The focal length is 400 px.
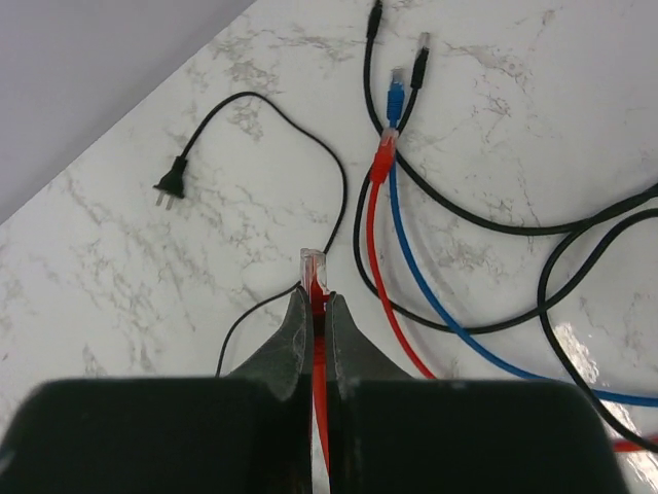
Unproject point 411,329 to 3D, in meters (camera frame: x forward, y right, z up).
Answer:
(0.319, 0.067, -0.065)

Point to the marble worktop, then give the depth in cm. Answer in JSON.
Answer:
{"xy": [123, 278], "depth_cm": 44.7}

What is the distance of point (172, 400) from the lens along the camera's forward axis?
3.3 centimetres

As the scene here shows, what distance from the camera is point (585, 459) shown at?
0.098 ft

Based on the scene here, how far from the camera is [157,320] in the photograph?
42.1 centimetres

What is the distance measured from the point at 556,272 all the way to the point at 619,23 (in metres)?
0.183

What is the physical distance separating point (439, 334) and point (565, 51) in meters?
0.232

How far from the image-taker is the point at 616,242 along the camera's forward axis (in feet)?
0.892

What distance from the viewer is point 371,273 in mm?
336

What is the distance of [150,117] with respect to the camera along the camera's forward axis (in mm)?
454

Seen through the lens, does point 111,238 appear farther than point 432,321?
Yes

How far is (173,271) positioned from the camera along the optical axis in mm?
420

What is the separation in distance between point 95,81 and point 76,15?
7.7cm

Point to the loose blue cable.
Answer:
(432,298)

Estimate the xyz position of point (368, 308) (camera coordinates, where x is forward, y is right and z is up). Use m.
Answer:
(0.334, 0.034, -0.050)

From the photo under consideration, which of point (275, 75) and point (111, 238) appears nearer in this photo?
point (275, 75)

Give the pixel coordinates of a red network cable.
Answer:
(321,362)

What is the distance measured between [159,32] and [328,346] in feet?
1.407

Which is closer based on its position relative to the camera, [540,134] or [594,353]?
[594,353]

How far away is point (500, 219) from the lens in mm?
302
